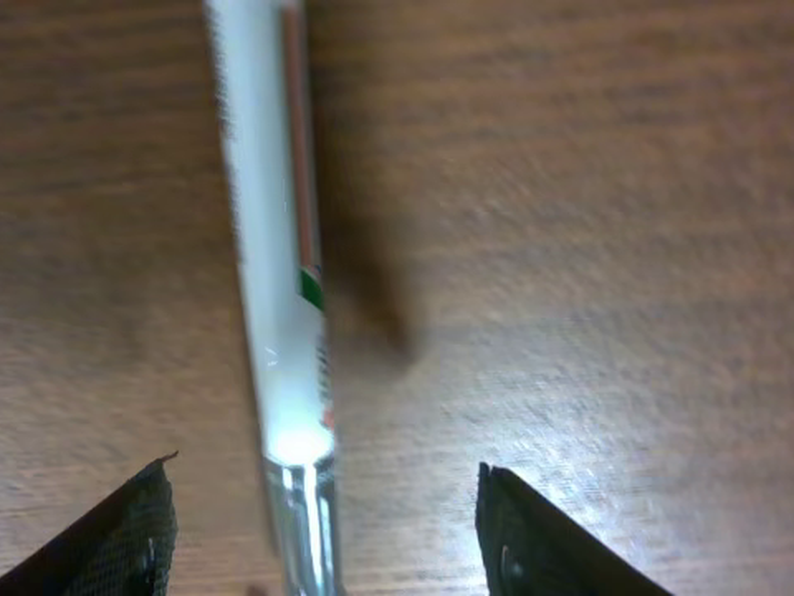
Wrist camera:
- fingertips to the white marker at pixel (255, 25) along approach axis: 2.8 cm.
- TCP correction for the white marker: Left by 1.2 cm, then up by 7.5 cm.
